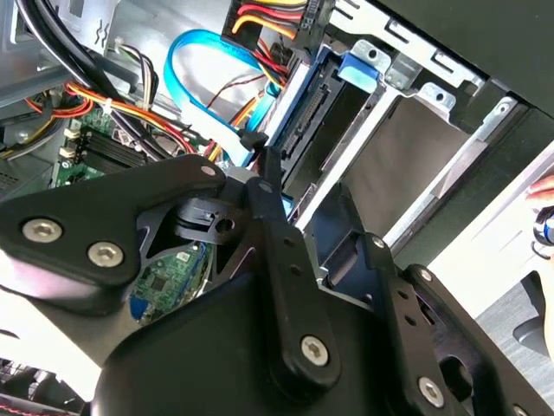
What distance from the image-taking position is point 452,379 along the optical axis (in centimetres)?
9.6

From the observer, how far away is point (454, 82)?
13.6cm

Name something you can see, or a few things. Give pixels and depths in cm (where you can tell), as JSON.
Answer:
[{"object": "motherboard", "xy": [96, 147], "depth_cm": 31.3}, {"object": "disk", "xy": [299, 131], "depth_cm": 16.6}, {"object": "cage", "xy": [433, 96], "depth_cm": 14.9}, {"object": "blue cable", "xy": [173, 80]}]

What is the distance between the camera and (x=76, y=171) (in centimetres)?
33.1

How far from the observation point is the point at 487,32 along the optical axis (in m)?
0.12

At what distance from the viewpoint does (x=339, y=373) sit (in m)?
0.06

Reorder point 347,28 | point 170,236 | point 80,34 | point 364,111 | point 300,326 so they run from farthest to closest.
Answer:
point 80,34, point 364,111, point 347,28, point 170,236, point 300,326

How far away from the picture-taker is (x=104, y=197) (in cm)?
7.9

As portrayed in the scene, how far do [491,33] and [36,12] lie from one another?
20.3 centimetres

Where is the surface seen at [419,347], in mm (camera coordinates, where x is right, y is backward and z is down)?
(33, -77, 32)

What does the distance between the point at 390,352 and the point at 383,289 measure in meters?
0.02

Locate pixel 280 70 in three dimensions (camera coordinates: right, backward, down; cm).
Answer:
(0.2, -18.9, -7.5)

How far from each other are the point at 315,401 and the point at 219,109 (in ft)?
0.94

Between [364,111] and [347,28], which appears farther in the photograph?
[364,111]

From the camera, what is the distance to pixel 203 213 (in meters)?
0.10

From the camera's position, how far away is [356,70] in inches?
5.54

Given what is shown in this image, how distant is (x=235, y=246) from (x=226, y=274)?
0.041ft

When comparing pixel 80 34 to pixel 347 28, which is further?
pixel 80 34
